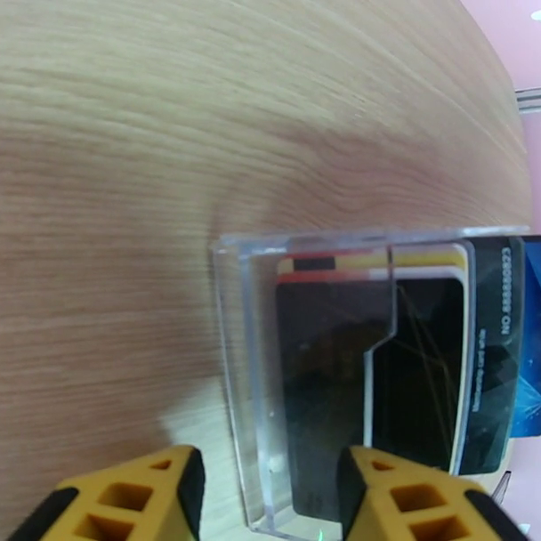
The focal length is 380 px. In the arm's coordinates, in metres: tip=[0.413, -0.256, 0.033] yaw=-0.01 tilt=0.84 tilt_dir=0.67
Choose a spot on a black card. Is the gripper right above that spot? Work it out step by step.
Black card: pixel (334, 374)
Spot straight below the gripper: (222, 436)
Offset right in the picture ≈ 0.015 m
Offset up in the picture ≈ 0.023 m
Picture right, in the arm's axes = (cos(yaw), sin(yaw)) = (cos(-0.01), sin(-0.01)) = (1.000, -0.010)
Picture up, in the arm's axes = (-sin(yaw), cos(yaw)) = (0.010, 1.000)
Move = offset right × picture right + offset up × picture up = 0.015 × (1.000, -0.010) + 0.023 × (0.010, 1.000) = (0.015, 0.023) m
New position = tip + move = (0.413, -0.256) + (0.015, 0.023) = (0.428, -0.233) m
Distance to move = √(0.015² + 0.023²) = 0.027 m
Lined up (within 0.02 m)? 0.027 ≥ 0.02, so no
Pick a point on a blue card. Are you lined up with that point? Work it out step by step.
Blue card: pixel (540, 330)
Spot straight below the gripper: (222, 436)
Offset right in the picture ≈ 0.097 m
Offset up in the picture ≈ 0.029 m
Picture right, in the arm's axes = (cos(yaw), sin(yaw)) = (cos(-0.01), sin(-0.01)) = (1.000, -0.010)
Picture up, in the arm's axes = (-sin(yaw), cos(yaw)) = (0.010, 1.000)
Move = offset right × picture right + offset up × picture up = 0.097 × (1.000, -0.010) + 0.029 × (0.010, 1.000) = (0.097, 0.028) m
New position = tip + move = (0.413, -0.256) + (0.097, 0.028) = (0.510, -0.228) m
Distance to move = √(0.097² + 0.028²) = 0.101 m
Lined up (within 0.02 m)? 0.101 ≥ 0.02, so no
